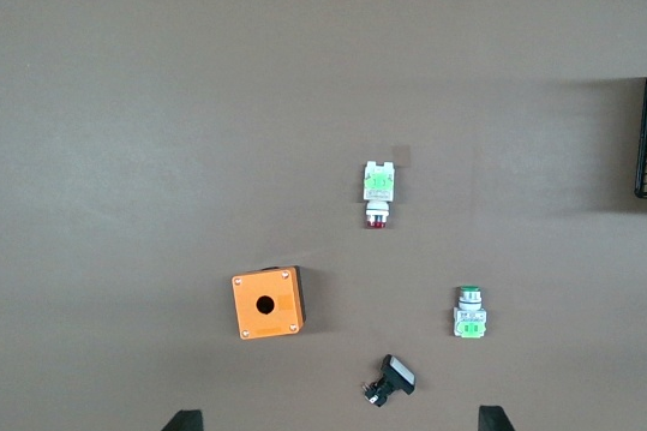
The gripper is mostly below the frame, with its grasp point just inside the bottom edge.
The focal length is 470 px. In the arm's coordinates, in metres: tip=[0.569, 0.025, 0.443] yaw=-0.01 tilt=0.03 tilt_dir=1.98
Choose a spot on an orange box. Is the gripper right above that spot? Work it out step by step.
Orange box: pixel (267, 294)
Going straight down, the gripper lands at: (371, 271)
Gap right in the picture ≈ -0.124 m
Gap up in the picture ≈ -0.019 m
Picture right, in the arm's axes = (cos(yaw), sin(yaw)) = (cos(-0.01), sin(-0.01)) = (1.000, -0.010)
Picture up, in the arm's axes = (-sin(yaw), cos(yaw)) = (0.010, 1.000)
Move = gap right × picture right + gap up × picture up = -0.124 × (1.000, -0.010) + (-0.019) × (0.010, 1.000) = (-0.124, -0.018) m
Target = tip + move = (0.569, 0.025) + (-0.124, -0.018) = (0.445, 0.007) m
Distance to move = √((-0.124)² + (-0.018)²) = 0.125 m
Lined up (within 0.02 m)? 0.125 ≥ 0.02, so no
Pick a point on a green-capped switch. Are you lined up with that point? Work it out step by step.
Green-capped switch: pixel (469, 312)
Going straight down, the gripper lands at: (371, 271)
Gap right in the picture ≈ 0.125 m
Gap up in the picture ≈ -0.052 m
Picture right, in the arm's axes = (cos(yaw), sin(yaw)) = (cos(-0.01), sin(-0.01)) = (1.000, -0.010)
Picture up, in the arm's axes = (-sin(yaw), cos(yaw)) = (0.010, 1.000)
Move = gap right × picture right + gap up × picture up = 0.125 × (1.000, -0.010) + (-0.052) × (0.010, 1.000) = (0.124, -0.053) m
Target = tip + move = (0.569, 0.025) + (0.124, -0.053) = (0.693, -0.028) m
Distance to move = √(0.124² + (-0.053)²) = 0.135 m
Lined up (within 0.02 m)? 0.135 ≥ 0.02, so no
